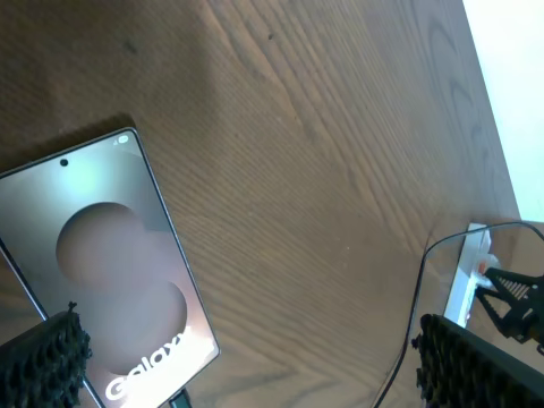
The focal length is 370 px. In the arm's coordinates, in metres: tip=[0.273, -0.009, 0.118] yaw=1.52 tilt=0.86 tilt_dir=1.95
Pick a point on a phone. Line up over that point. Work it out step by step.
Phone: pixel (73, 211)
Going straight down, the gripper lands at: (81, 250)
Error right in the image ≈ -0.002 m
Error up in the image ≈ 0.019 m
Image right, in the arm's axes = (cos(yaw), sin(yaw)) = (cos(1.52), sin(1.52)) = (0.051, 0.999)
Image up, in the arm's axes = (-sin(yaw), cos(yaw)) = (-0.999, 0.051)
Move = error right * image right + error up * image up = -0.002 * (0.051, 0.999) + 0.019 * (-0.999, 0.051) = (-0.019, -0.001) m
New position = tip + move = (0.273, -0.009) + (-0.019, -0.001) = (0.254, -0.010) m
Length of the move = sqrt((-0.019)^2 + (-0.001)^2) = 0.019 m
Lined up to begin with (within 0.02 m)? 0.019 < 0.02, so yes
